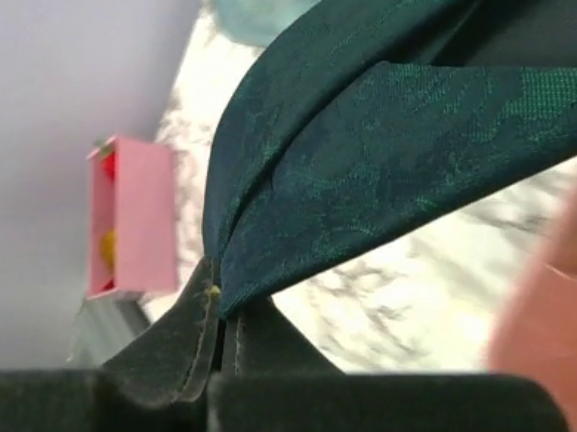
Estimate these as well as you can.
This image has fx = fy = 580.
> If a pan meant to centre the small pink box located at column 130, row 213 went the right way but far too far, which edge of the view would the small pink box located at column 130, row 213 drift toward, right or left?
right
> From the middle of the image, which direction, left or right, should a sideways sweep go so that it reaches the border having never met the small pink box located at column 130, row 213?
right
